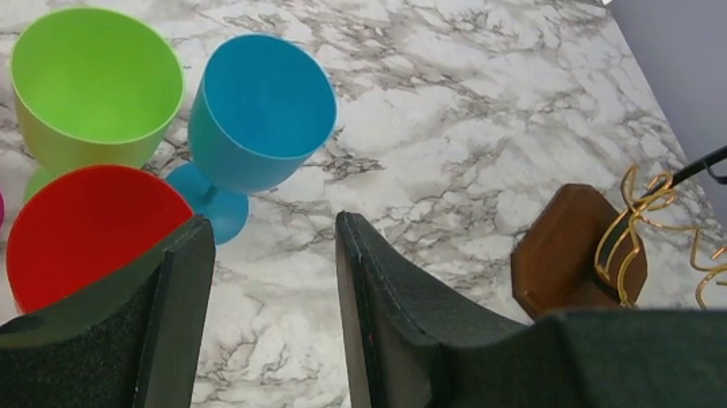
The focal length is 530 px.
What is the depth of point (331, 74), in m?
0.562
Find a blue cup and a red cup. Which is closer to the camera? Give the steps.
Blue cup: at (262, 116), depth ≈ 36.9 cm
Red cup: at (100, 215), depth ≈ 26.2 cm
Compare the depths: 26.2 < 36.9
Answer: red cup
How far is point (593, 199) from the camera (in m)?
0.620
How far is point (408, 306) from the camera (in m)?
0.081
